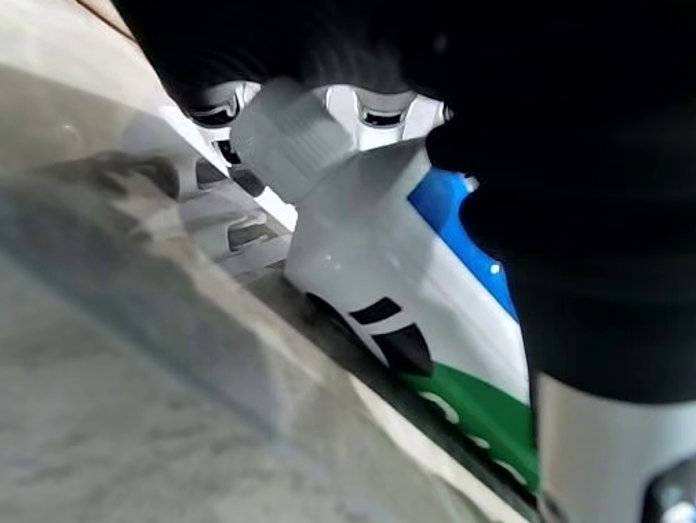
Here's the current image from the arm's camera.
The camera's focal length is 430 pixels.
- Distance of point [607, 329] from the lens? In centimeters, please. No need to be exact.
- About 7 cm.
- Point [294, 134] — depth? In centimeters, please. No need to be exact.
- Roughly 11 cm.
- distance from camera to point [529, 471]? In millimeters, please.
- It's roughly 150 mm from the lens.
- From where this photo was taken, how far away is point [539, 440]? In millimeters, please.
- About 102 mm.
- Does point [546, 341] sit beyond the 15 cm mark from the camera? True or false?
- False.
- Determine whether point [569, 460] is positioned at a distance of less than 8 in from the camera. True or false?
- True.
